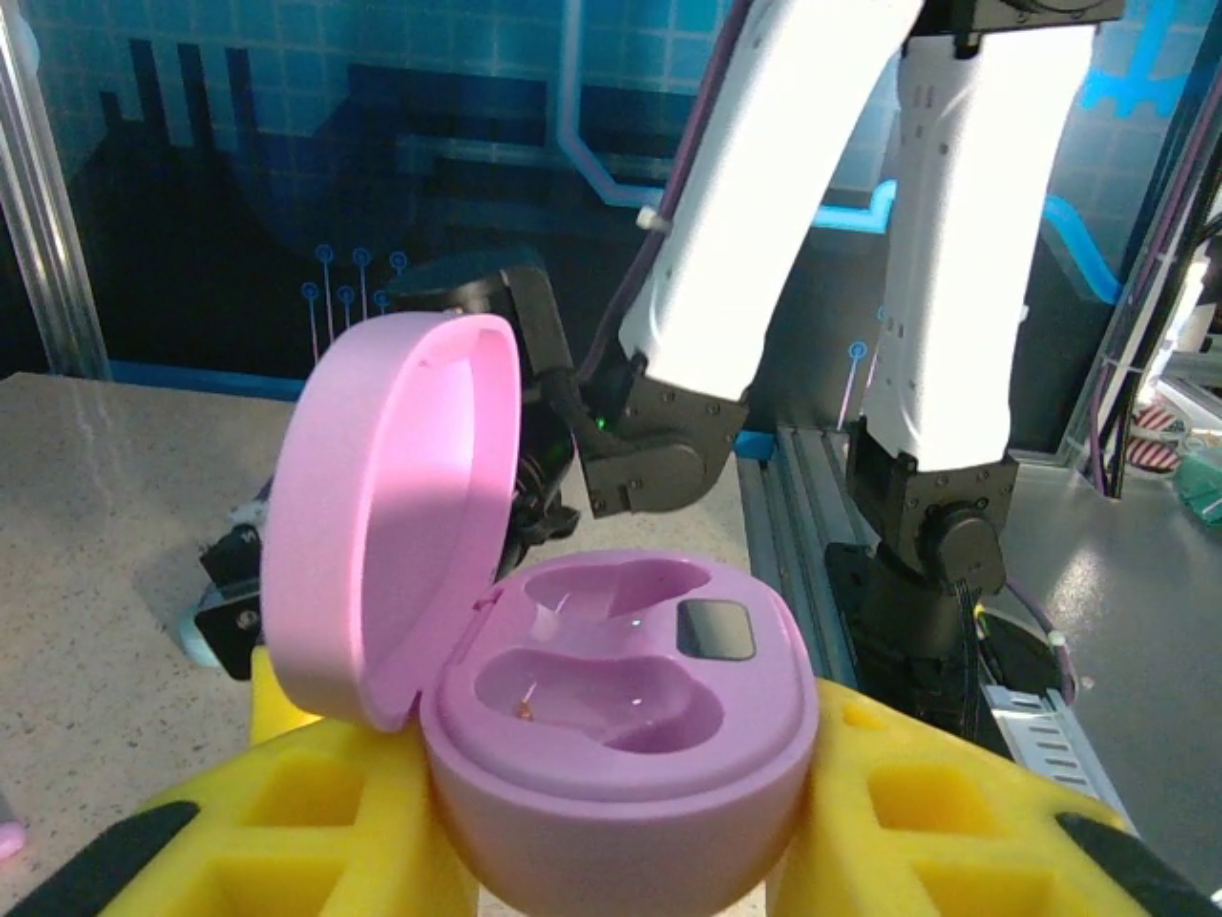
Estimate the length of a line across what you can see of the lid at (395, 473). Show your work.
Real size ~ 3.7 cm
Opposite edges: (347, 718), (427, 316)
Apparent size = sqrt((427 - 347)**2 + (718 - 316)**2) = 410 px
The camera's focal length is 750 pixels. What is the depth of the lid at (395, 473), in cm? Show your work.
Depth = focal length * real size / apparent size = 750 * 3.7 / 410 = 6.8 cm
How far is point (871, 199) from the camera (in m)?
0.647
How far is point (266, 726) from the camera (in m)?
0.223
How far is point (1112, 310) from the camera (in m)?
0.670
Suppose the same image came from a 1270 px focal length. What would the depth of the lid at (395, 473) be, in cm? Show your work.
Depth = focal length * real size / apparent size = 1270 * 3.7 / 410 = 11.5 cm
